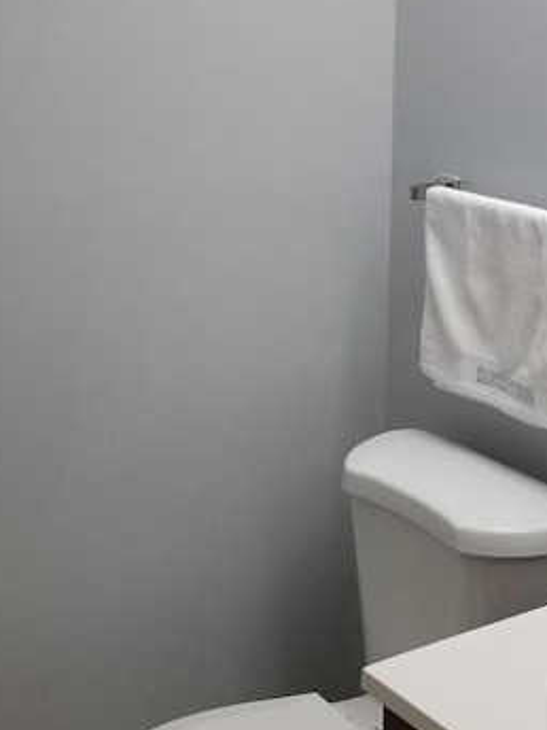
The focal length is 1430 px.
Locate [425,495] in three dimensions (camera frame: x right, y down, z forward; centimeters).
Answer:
(22, 19, 211)

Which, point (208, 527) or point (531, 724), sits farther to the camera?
point (208, 527)

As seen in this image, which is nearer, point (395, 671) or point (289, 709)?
point (395, 671)

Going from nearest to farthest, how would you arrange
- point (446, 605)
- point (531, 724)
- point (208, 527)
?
point (531, 724) → point (446, 605) → point (208, 527)

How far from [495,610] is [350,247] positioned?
0.72m

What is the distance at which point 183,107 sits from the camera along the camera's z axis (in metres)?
2.24

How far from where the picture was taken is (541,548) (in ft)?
6.58

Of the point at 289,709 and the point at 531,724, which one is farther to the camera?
the point at 289,709

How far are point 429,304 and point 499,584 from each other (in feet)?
1.57

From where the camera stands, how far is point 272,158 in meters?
2.34

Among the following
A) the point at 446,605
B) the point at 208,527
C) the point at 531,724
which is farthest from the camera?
the point at 208,527

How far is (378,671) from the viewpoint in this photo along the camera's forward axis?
166cm

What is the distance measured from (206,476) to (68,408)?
0.28 meters

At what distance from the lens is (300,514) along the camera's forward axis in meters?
2.54

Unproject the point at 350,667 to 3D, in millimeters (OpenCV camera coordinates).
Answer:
(146, 557, 2685)

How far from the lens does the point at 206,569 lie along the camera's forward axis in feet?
8.12

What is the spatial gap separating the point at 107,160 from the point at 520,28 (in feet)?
2.17

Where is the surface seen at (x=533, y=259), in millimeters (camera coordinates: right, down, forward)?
(381, -154, 2077)

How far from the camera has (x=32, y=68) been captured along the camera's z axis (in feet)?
6.89

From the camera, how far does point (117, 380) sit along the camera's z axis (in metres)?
2.30

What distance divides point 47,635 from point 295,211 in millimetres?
791

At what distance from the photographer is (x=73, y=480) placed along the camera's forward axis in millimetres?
2308

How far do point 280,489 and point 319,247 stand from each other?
426 mm
